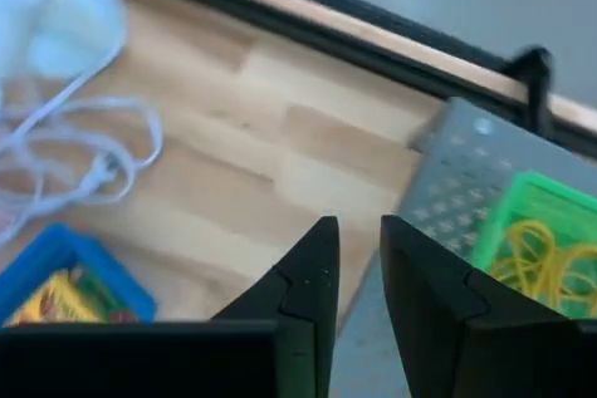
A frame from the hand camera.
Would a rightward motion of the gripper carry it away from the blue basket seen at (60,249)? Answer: Yes.
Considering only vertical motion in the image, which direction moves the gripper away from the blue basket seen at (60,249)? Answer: Up.
